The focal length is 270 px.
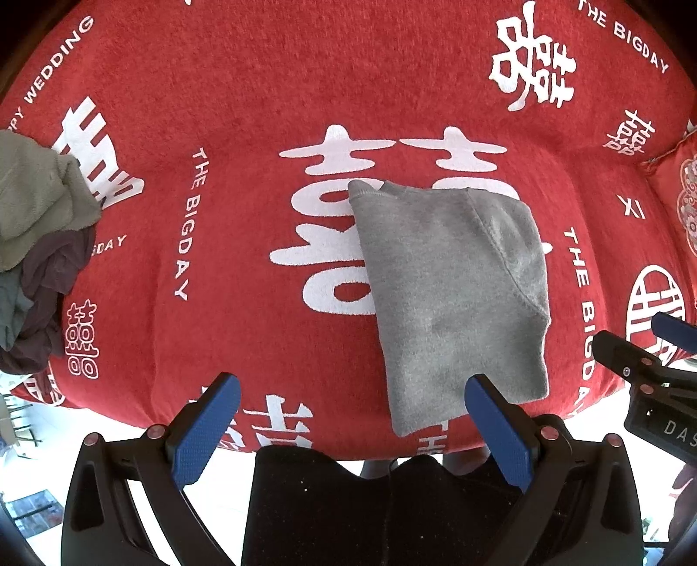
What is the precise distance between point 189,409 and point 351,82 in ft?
1.428

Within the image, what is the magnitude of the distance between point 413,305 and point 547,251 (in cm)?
26.6

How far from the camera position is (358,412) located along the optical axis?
0.336m

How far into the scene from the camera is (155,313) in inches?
15.39

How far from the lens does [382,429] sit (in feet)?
1.098

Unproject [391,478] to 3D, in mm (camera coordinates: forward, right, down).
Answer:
(326, 62, 273)

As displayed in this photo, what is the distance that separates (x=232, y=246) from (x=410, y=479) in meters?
0.446

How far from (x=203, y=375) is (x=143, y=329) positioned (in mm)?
170

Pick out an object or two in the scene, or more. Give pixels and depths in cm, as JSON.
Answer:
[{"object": "grey garment", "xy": [453, 296], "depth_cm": 28.7}]

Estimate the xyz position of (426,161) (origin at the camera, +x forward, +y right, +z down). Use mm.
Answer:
(391, 125, -219)

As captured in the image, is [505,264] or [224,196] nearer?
[505,264]

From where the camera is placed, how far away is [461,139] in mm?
400

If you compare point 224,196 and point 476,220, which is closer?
point 476,220

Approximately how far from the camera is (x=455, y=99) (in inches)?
13.17

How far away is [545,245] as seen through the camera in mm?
342

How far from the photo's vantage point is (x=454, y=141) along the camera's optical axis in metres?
0.399

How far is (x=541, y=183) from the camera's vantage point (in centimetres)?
37.3
